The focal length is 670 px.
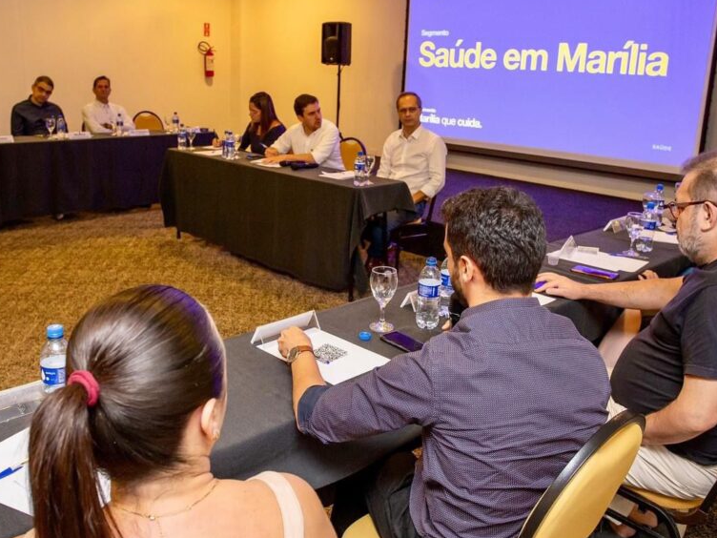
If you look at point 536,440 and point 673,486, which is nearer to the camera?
point 536,440

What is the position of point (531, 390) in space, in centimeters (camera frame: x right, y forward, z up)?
(30, 117, -21)

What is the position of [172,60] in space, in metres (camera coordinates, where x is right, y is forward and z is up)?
(-2.77, 9.90, 3.10)

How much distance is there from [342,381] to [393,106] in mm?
7771

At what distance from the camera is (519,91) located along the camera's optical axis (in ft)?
25.2

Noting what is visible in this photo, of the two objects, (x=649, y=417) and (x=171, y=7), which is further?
(x=171, y=7)

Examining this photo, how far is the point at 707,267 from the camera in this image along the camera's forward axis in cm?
182

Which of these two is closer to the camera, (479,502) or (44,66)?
(479,502)

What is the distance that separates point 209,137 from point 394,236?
3335mm

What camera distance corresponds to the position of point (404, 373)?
1215 millimetres

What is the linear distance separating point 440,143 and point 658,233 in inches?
76.0

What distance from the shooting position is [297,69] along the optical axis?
1001 cm

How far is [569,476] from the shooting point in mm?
1106

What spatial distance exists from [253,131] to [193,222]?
0.97 meters

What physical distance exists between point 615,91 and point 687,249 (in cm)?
555

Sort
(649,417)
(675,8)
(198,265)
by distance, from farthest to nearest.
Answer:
1. (675,8)
2. (198,265)
3. (649,417)

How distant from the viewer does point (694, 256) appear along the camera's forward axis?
192 cm

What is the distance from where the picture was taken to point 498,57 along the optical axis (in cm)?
776

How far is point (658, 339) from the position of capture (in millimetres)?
1913

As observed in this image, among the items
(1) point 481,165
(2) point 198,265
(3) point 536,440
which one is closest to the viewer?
(3) point 536,440

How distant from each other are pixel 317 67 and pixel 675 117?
514 cm

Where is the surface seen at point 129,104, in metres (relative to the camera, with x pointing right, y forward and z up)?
(-3.29, 9.57, 2.36)

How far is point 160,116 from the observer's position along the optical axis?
10040 mm
